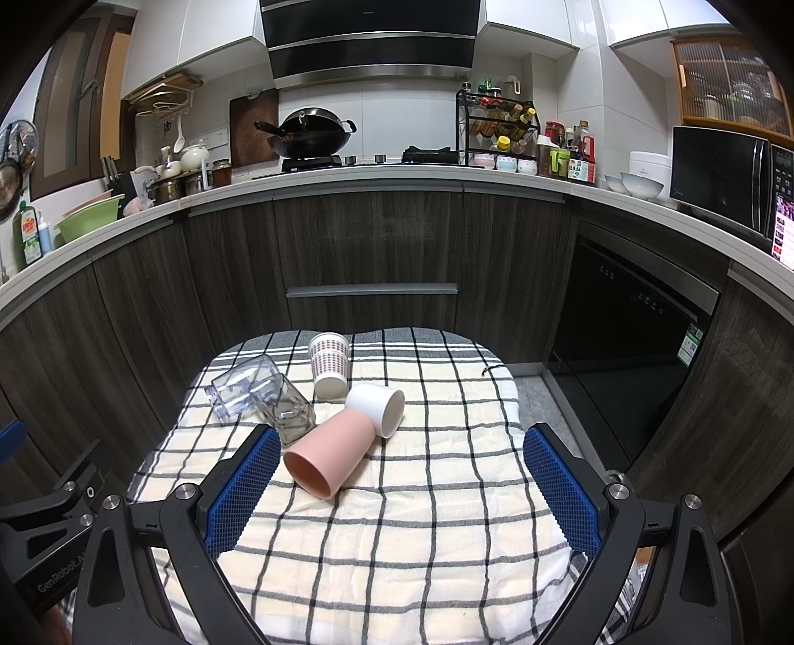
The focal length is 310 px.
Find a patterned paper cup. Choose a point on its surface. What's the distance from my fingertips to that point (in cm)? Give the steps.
Where the fingertips would meet: at (404, 425), depth: about 12.9 cm
Patterned paper cup: at (329, 364), depth: about 46.7 cm
Forward = object depth - fingertip depth = 46.7 - 12.9 = 33.8 cm
Right of the fingertips: about -11.3 cm
Down from the fingertips: about 0.1 cm
Distance = sqrt(forward^2 + right^2 + down^2) = sqrt(33.8^2 + (-11.3)^2 + 0.1^2) = 35.6 cm
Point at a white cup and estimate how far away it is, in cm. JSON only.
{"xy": [375, 407], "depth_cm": 37.9}
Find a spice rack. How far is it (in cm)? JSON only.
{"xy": [496, 124], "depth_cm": 104.5}
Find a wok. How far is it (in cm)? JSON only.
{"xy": [308, 131], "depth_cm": 84.1}
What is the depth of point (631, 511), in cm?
5.4
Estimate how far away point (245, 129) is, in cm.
110.3
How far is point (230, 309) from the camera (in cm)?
103.3
